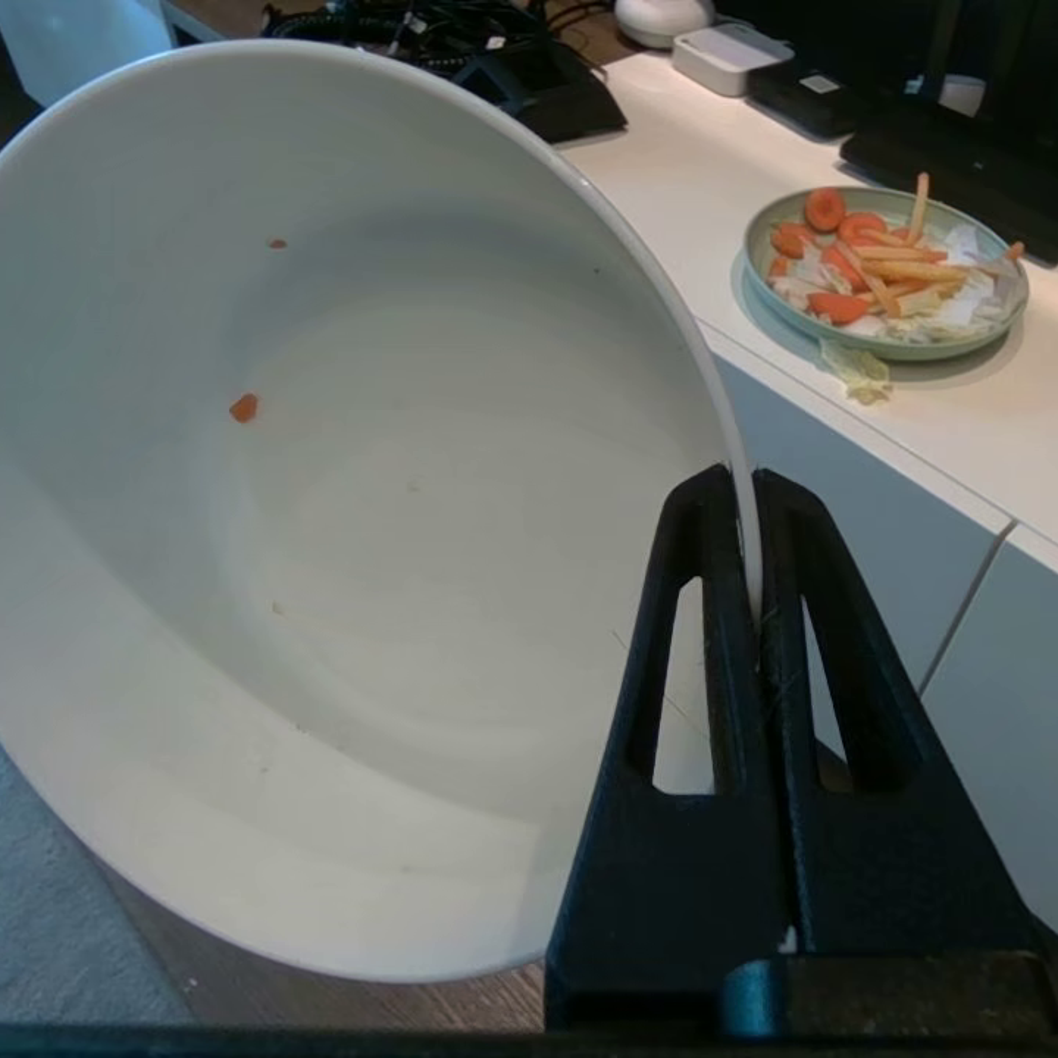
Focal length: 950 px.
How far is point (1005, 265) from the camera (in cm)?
63.8
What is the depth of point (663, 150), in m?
0.779
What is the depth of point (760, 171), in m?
0.769
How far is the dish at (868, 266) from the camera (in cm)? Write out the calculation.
Real size ≈ 19.7 cm
Opposite edges: (746, 230), (1021, 313)
Apparent size = √((1021 − 746)² + (313 − 230)²) = 287 px
Distance = focal length × real size ÷ apparent size = 950 × 19.7 ÷ 287 = 65.2 cm
